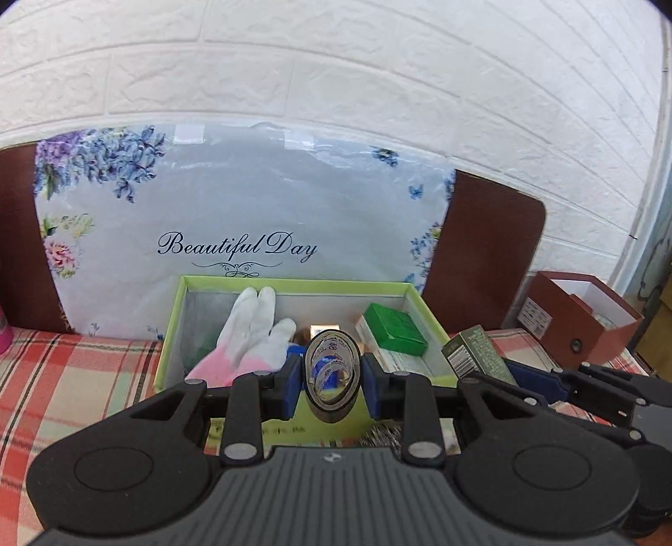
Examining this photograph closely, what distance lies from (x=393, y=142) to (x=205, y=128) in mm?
199

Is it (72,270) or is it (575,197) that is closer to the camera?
(72,270)

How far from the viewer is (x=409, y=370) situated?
314 millimetres

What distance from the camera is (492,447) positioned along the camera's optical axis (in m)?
0.06

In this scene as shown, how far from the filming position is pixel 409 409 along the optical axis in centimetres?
7.9

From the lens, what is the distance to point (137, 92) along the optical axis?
22.1cm

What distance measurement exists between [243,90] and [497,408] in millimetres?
315

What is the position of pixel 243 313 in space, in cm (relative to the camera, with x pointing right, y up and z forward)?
(-8.5, -2.8, 29.2)

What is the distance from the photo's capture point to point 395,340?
324 mm

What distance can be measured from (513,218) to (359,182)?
9.61 inches

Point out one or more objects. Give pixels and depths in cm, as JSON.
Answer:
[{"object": "floral bag", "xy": [252, 218], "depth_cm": 30.2}, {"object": "green packet", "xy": [395, 334], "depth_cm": 32.6}, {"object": "brown open box", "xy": [576, 319], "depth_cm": 39.0}, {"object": "lime green box", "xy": [177, 328], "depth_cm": 26.0}]

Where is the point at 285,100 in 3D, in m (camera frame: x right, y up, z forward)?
(-0.046, 0.182, 0.268)

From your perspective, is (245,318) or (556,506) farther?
(245,318)

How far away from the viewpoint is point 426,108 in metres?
0.30

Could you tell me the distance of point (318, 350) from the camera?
14.7 cm

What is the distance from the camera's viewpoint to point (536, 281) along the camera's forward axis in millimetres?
478

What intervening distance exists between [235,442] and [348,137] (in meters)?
0.30
